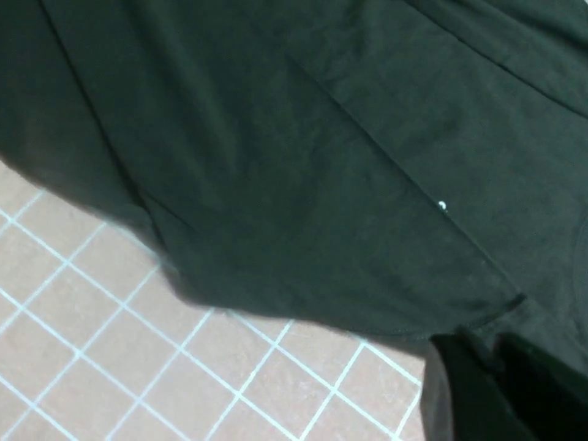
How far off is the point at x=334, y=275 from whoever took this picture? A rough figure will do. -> 39 centimetres
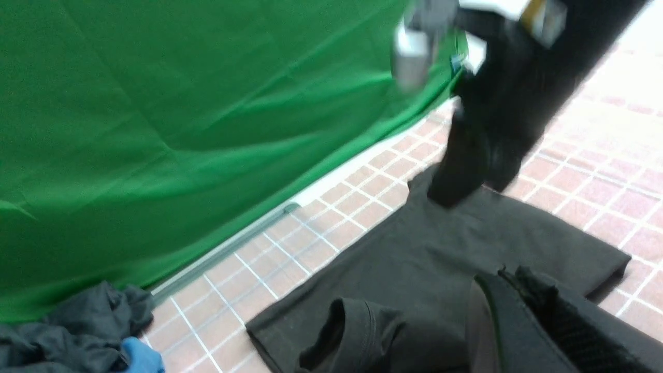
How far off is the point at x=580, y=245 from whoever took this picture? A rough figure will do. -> 51 centimetres
